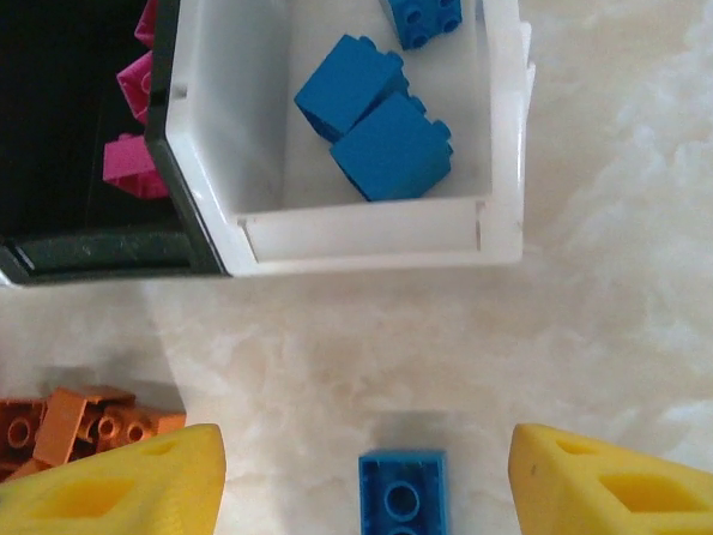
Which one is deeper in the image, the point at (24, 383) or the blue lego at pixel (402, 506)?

the point at (24, 383)

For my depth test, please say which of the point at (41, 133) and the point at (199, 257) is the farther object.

the point at (41, 133)

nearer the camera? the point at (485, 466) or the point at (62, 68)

the point at (485, 466)

